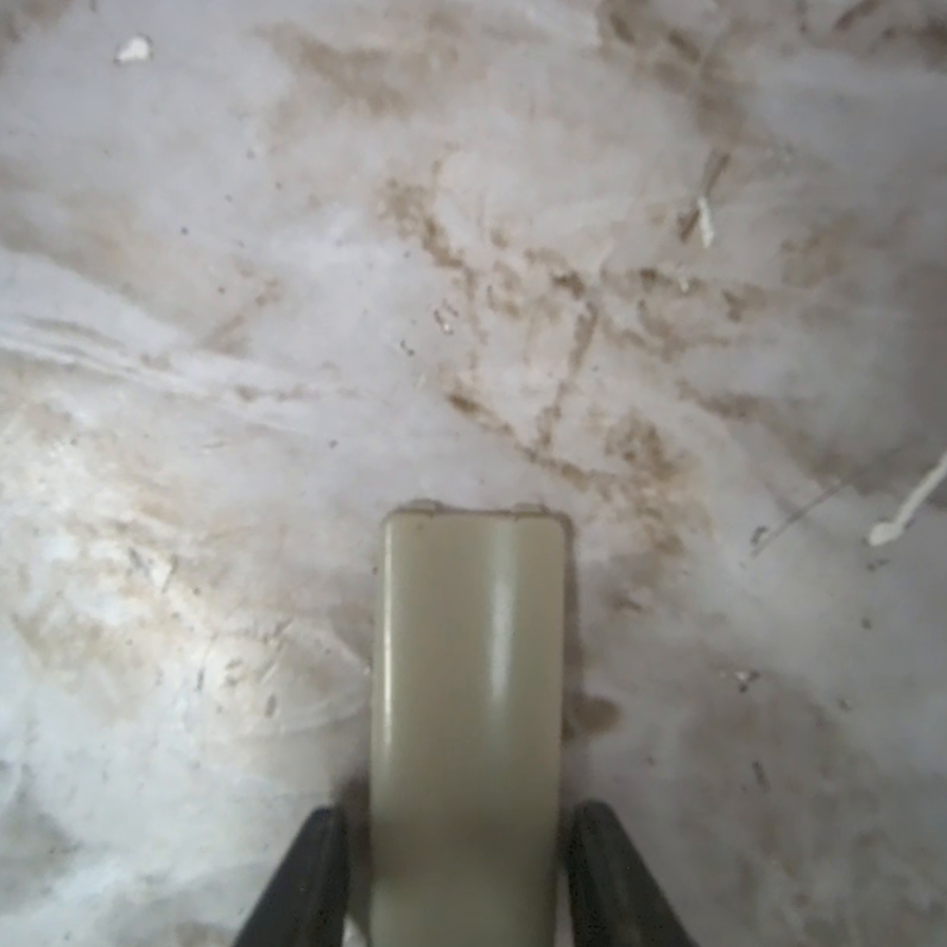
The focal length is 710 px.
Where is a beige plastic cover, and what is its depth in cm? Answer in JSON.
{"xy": [473, 573], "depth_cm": 8.7}
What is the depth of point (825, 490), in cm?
9.2
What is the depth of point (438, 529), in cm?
8.7
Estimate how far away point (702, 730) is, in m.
0.095
